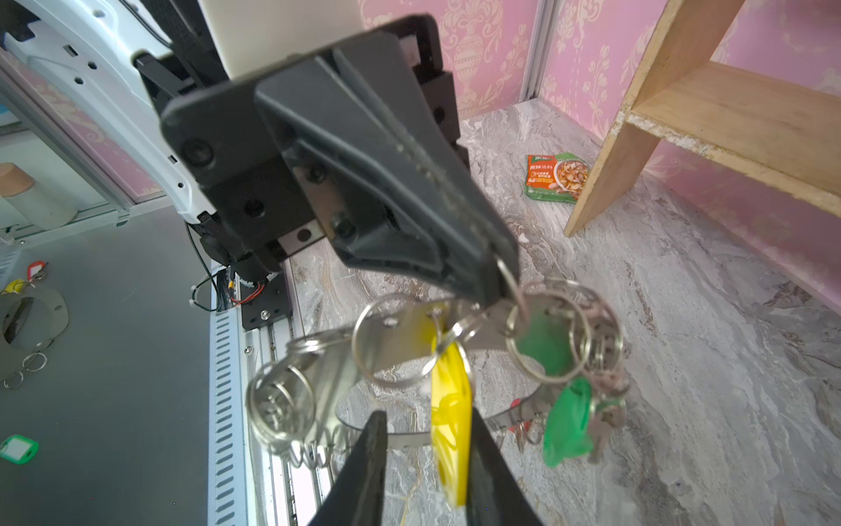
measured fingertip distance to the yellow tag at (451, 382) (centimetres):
2.2
